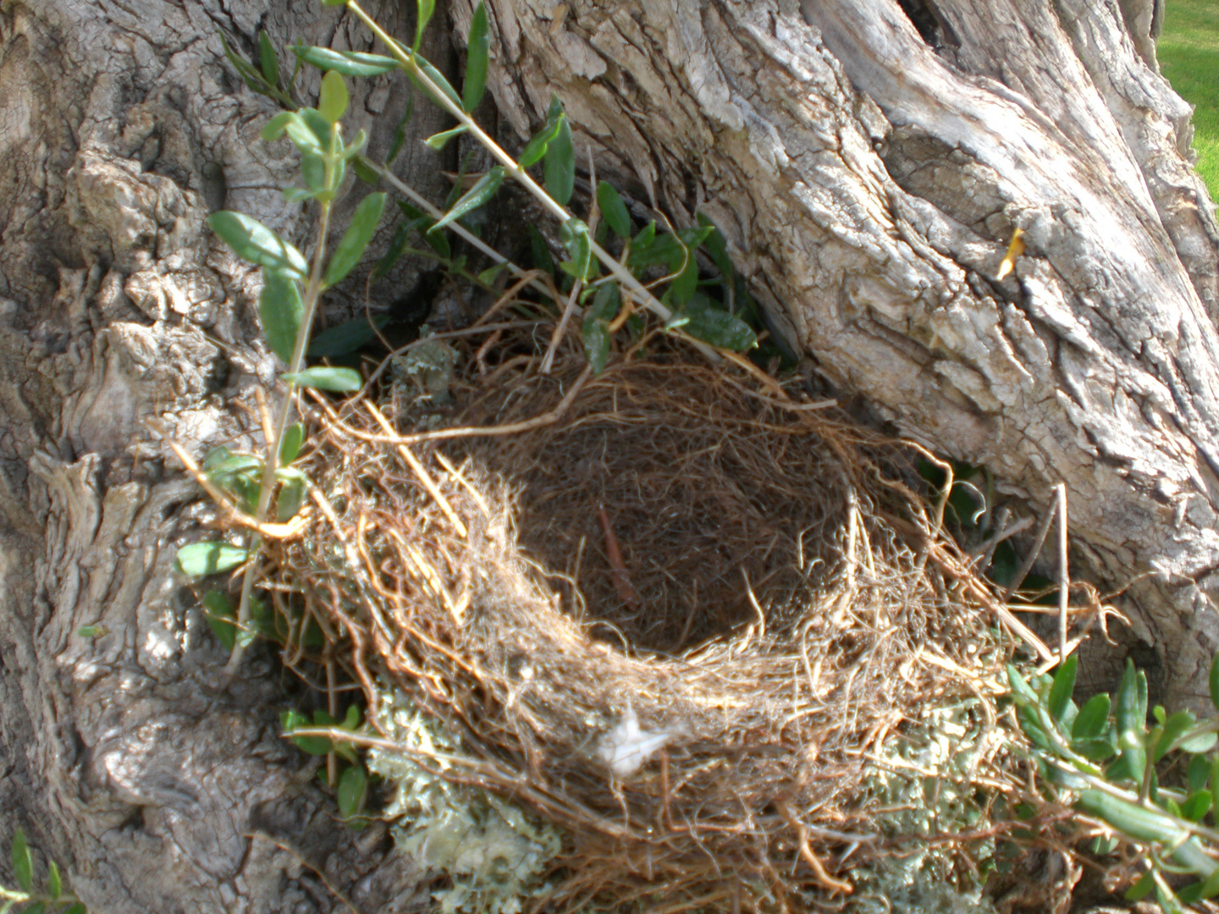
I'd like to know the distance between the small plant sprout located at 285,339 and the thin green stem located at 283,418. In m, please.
roughly 0.023 m
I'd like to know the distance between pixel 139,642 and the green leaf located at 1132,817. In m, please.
roughly 0.263 m
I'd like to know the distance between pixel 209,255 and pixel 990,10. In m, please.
roughly 0.268 m
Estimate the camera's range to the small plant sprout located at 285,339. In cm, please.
roughly 27.8 cm
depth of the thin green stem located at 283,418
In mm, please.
roughly 290 mm
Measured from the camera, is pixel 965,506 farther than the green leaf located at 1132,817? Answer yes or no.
yes
